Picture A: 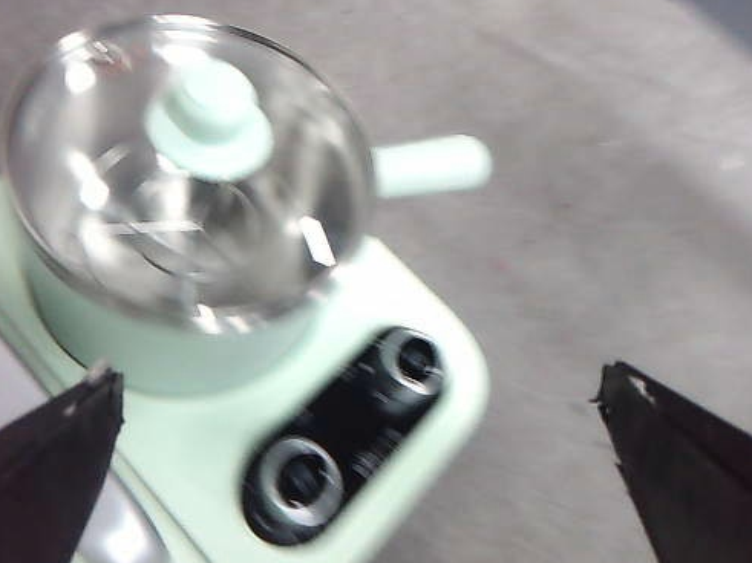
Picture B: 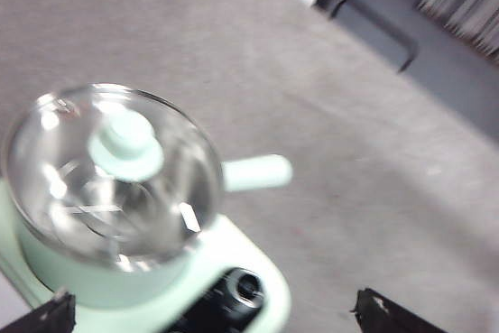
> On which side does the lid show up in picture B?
Left.
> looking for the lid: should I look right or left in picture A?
Left.
